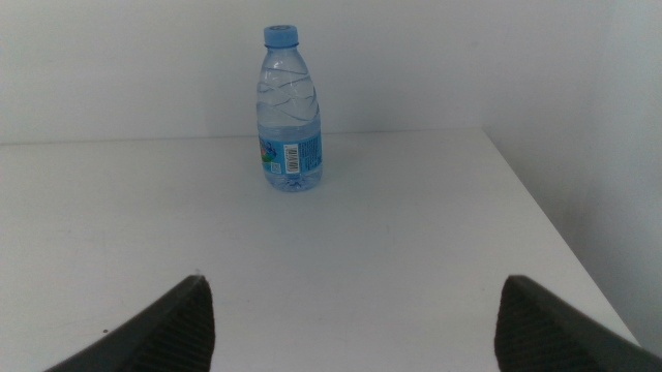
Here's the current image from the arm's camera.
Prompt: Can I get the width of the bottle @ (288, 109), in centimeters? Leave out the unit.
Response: 6.2

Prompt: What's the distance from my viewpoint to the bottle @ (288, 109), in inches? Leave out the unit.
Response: 18.2

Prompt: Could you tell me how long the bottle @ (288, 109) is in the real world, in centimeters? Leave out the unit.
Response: 16.5

